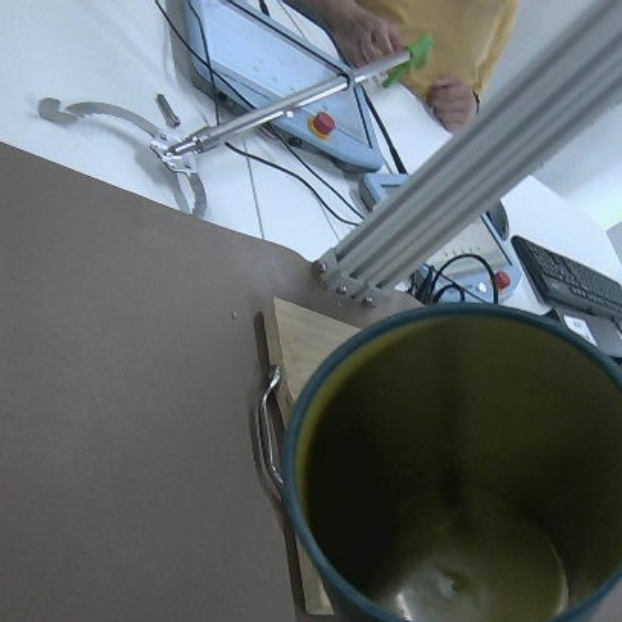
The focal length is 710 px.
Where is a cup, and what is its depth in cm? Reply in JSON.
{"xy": [471, 454], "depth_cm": 19.6}
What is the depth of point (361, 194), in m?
0.994
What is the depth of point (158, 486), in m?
0.414
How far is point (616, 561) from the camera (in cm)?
14.7
